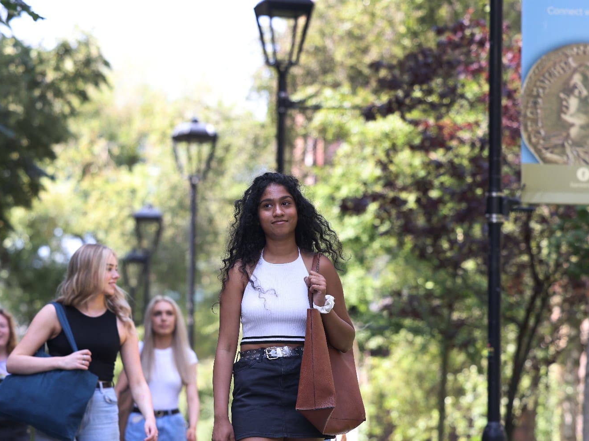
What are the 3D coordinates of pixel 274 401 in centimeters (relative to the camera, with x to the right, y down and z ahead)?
(-8, 72, 898)

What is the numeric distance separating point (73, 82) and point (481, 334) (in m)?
7.17

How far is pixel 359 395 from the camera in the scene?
9208 mm

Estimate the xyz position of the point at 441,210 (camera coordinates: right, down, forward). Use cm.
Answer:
(186, -13, 2858)

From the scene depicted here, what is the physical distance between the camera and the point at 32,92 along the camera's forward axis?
31448 millimetres

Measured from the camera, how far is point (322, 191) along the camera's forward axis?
41.7m

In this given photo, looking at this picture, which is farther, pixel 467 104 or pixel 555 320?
pixel 555 320

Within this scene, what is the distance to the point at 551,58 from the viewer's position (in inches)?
730

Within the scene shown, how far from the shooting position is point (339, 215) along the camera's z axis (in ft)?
124

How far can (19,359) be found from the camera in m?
11.3

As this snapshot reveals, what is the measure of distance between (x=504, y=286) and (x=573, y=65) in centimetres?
1091

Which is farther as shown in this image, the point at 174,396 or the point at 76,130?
the point at 76,130

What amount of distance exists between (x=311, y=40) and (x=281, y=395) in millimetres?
37172

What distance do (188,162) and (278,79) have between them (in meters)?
10.5

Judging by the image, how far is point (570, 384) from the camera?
3616cm

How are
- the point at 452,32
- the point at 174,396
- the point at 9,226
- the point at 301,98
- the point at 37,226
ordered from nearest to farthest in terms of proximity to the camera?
the point at 174,396
the point at 452,32
the point at 9,226
the point at 301,98
the point at 37,226

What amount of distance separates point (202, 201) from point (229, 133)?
28.5 ft

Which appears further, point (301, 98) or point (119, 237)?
point (119, 237)

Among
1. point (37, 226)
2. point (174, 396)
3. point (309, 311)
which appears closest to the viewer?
point (309, 311)

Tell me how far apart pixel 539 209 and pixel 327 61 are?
1850cm

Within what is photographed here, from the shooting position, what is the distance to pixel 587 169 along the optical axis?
18.4m

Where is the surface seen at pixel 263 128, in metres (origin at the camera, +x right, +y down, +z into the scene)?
(-0.71, -2.11, 51.39)

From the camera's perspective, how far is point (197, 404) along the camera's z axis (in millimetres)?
16919
